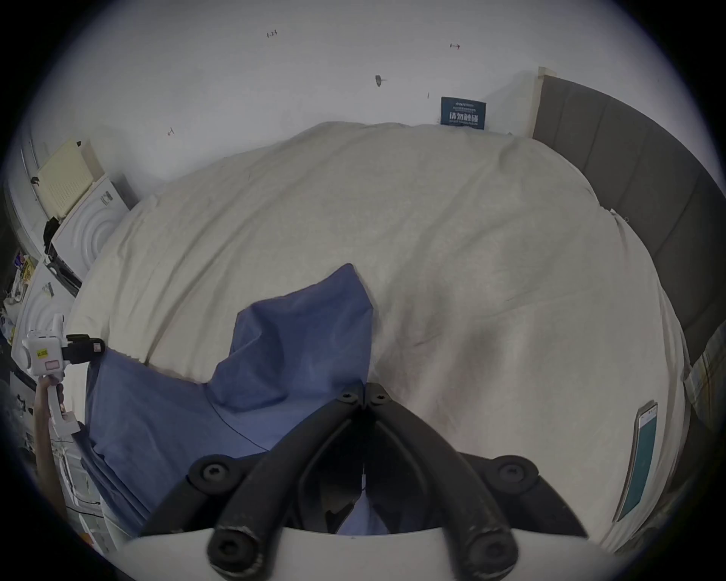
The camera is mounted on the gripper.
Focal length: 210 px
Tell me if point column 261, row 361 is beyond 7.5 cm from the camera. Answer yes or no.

Yes.

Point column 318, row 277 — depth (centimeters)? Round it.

About 23 cm.

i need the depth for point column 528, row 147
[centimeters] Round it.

Roughly 41 cm from the viewpoint.

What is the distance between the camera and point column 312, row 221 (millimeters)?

About 291 mm from the camera.

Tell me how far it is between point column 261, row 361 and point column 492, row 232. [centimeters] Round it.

30 cm or so.

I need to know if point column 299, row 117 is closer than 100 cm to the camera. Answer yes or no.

Yes.

